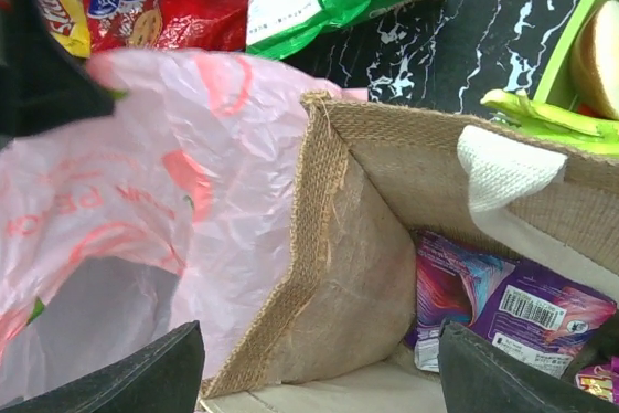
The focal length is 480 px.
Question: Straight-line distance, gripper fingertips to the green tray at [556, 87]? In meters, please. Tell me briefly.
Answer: The green tray at [556, 87] is located 0.279 m from the end effector's fingertips.

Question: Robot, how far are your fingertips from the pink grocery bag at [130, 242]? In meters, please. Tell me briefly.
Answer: Right now, the pink grocery bag at [130, 242] is 0.297 m from the gripper tips.

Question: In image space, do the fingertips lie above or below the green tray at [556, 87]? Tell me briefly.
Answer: The fingertips appear below the green tray at [556, 87] in the shot.

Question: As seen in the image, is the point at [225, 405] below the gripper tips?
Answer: Yes.

